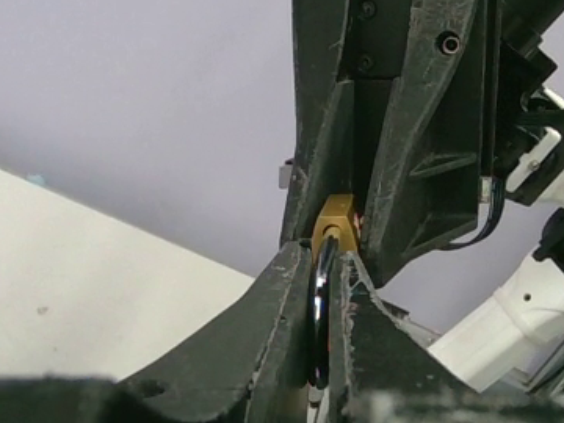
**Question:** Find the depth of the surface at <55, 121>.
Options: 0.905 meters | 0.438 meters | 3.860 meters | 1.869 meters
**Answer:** 0.905 meters

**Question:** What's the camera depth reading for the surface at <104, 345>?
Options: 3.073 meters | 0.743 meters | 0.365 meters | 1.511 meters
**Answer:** 0.743 meters

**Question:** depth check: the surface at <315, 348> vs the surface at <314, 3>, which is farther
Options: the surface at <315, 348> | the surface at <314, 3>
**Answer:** the surface at <314, 3>

